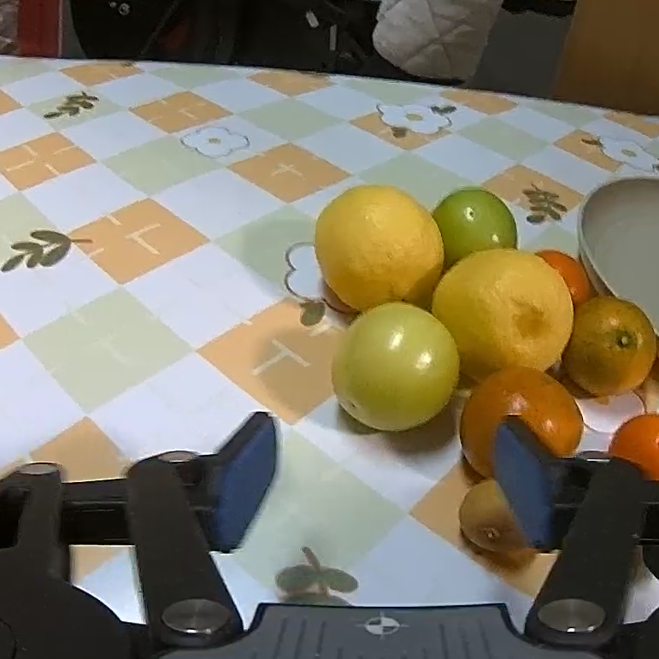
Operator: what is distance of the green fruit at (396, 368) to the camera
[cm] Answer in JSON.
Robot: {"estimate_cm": 21.8}
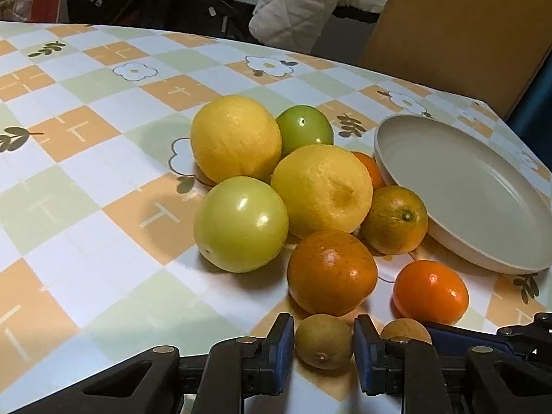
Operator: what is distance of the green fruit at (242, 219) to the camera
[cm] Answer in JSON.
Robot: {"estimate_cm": 16.7}
